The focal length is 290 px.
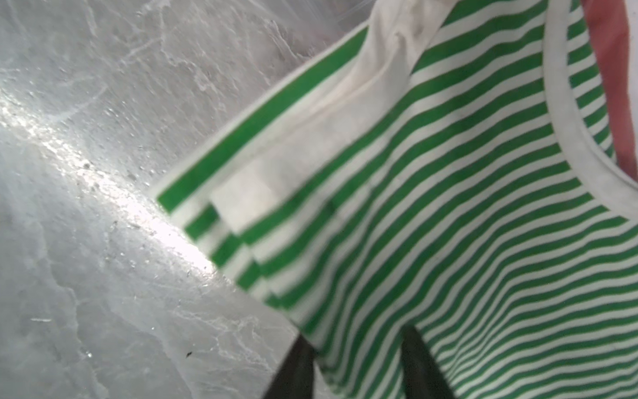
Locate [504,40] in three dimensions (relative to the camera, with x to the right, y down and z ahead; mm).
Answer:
(87, -69, 124)

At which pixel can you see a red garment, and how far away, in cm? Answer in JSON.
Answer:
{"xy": [606, 58], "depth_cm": 13.6}

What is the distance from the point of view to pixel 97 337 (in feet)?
0.554

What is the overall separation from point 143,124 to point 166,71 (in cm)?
2.5

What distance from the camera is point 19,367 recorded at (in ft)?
0.541

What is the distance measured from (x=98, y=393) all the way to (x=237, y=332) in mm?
75

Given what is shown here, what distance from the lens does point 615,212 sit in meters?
0.162

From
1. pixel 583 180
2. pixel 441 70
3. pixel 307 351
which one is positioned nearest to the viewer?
pixel 307 351

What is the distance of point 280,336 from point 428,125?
0.149 meters

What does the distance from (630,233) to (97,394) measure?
32.5cm

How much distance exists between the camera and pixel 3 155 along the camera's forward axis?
0.450ft

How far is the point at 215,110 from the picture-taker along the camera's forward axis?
0.147 metres

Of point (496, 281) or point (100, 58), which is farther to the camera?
point (496, 281)

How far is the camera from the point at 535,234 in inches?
6.26

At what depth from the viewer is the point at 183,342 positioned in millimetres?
180

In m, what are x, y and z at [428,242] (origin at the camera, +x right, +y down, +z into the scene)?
(0.054, 0.019, 0.139)

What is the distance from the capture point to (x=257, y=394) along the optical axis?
0.664ft
